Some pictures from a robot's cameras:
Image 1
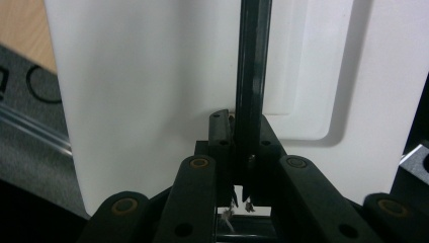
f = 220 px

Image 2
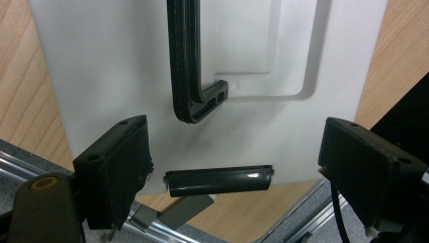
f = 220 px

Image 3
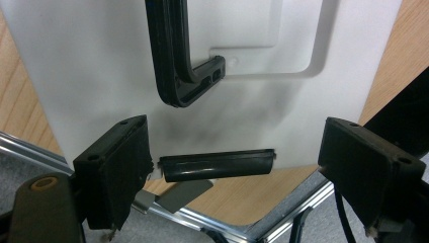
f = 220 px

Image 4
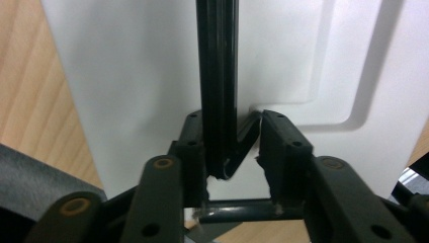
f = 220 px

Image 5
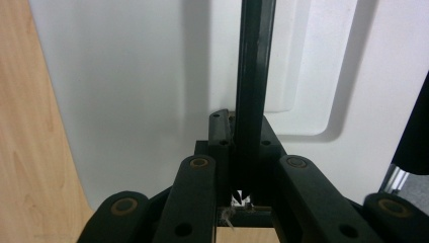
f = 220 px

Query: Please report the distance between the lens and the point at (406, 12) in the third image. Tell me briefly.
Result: 131 millimeters from the camera.
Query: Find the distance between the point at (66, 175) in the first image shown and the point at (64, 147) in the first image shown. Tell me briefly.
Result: Roughly 158 millimeters in a straight line.
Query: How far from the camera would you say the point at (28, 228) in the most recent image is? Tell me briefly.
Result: Roughly 349 millimeters.
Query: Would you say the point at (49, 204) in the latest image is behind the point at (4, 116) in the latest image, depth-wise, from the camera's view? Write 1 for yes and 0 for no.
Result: 1
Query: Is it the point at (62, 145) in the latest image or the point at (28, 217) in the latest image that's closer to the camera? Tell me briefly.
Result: The point at (62, 145) in the latest image.
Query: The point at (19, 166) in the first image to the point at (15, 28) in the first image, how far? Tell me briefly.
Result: Somewhere around 1111 millimeters.
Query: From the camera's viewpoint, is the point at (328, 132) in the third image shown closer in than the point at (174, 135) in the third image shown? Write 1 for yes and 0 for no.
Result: 1
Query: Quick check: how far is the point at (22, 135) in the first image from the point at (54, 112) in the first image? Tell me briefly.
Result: Approximately 202 millimeters.
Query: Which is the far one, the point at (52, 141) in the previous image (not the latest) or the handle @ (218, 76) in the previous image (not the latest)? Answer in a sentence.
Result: That would be the point at (52, 141) in the previous image (not the latest).
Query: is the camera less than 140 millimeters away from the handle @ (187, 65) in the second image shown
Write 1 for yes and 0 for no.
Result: 1
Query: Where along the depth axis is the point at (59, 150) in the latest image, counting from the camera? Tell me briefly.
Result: Looks like 297 millimeters.
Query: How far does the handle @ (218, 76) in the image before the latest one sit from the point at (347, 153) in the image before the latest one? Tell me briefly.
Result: Roughly 95 millimeters in a straight line.
